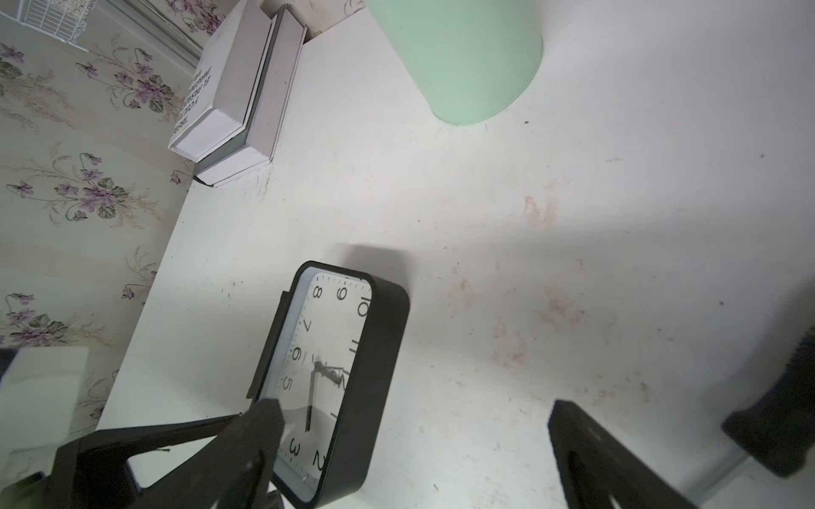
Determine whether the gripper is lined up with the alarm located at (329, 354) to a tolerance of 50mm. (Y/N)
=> N
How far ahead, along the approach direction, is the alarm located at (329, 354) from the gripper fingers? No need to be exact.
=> 0.10m
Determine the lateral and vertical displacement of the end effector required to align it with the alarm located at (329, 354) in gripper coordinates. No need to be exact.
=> 0.06m left; 0.07m down
